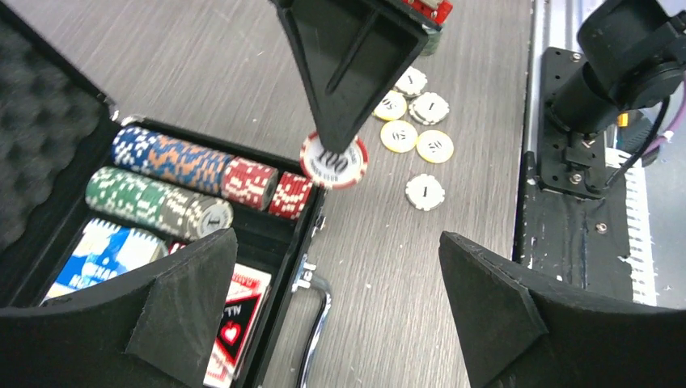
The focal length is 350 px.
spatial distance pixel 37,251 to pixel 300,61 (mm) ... 272
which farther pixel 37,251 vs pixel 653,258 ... pixel 653,258
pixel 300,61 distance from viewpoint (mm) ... 161
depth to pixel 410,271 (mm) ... 327
